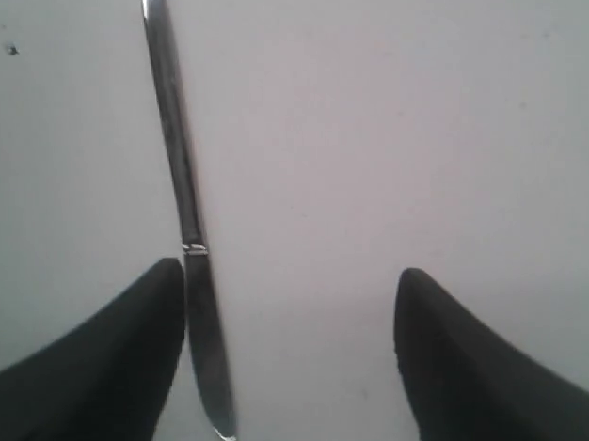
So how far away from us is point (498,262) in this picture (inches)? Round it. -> ~9 in.
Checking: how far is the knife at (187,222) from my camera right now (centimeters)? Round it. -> ~22 cm.
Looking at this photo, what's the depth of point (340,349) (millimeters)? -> ~236 mm.
